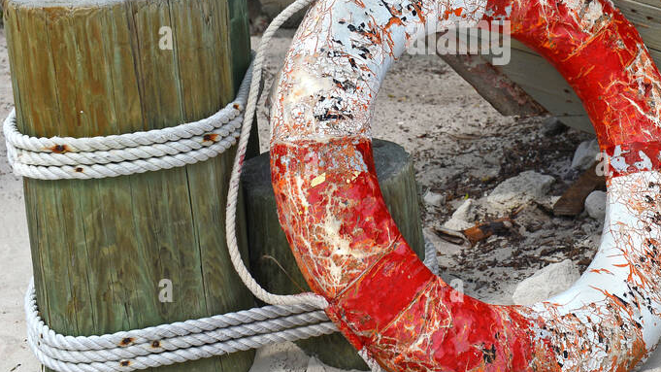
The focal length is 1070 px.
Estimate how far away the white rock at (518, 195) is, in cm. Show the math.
Edge pixels: (482, 208), (553, 176)
True span: about 27.0 cm
Span in the image = sqrt((553 - 482)^2 + (208 - 176)^2) = 78 px
Distance from the camera = focal length * true span / span in the image = 1070 * 27.0 / 78 = 370.4 cm
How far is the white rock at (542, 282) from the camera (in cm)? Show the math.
Edge pixels: (512, 300), (578, 267)
True span: about 20.1 cm
Span in the image = sqrt((578 - 512)^2 + (300 - 267)^2) = 74 px
Distance from the camera = focal length * true span / span in the image = 1070 * 20.1 / 74 = 290.6 cm
